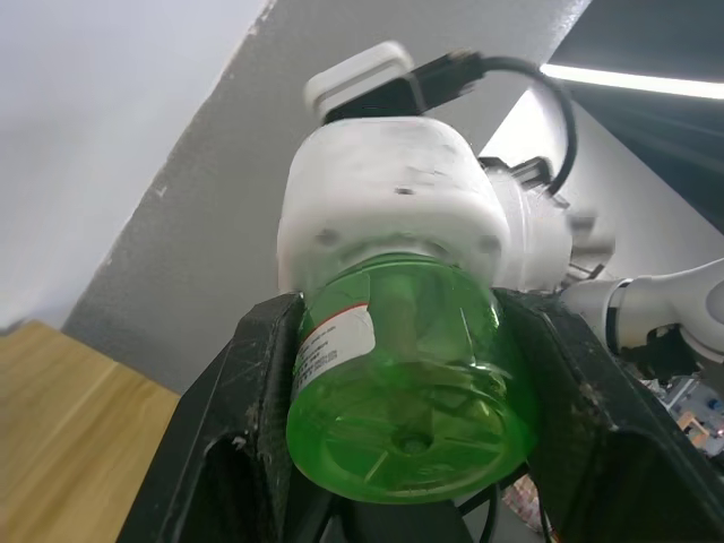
sensor-to-green liquid bottle at (408,373) distance: 6.7 cm
farther target (pixel (448,417), pixel (145,380)): pixel (145,380)
pixel (398,95) distance from viewpoint: 16.6 cm
camera depth of pixel (399,258): 8.5 cm
farther one between pixel (404,170) and pixel (488,449): pixel (404,170)
distance the green liquid bottle at (408,373) to pixel (448,417): 1.2 cm
distance between pixel (398,95) and pixel (488,449): 13.1 cm
pixel (155,272) depth: 65.0 cm
